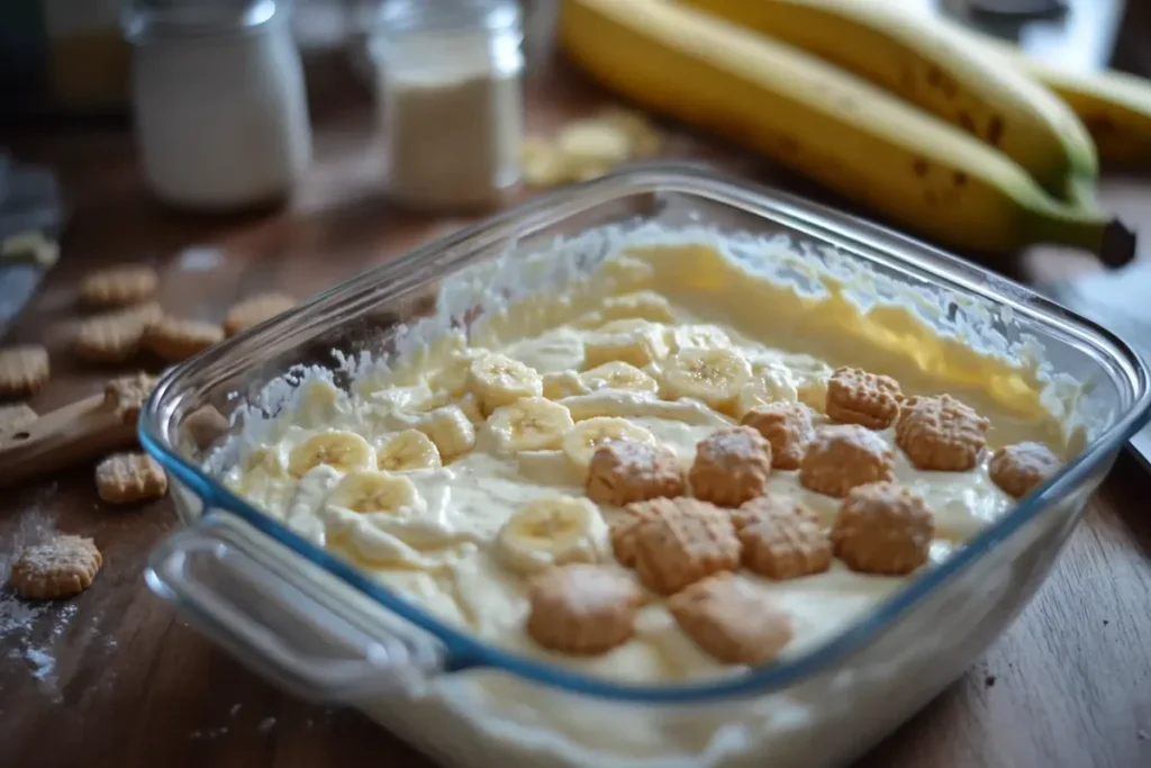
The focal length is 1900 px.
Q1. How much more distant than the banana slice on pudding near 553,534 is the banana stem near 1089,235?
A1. around 0.179m

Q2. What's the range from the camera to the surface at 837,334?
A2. around 0.656m

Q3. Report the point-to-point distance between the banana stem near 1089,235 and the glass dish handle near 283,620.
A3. around 0.373m

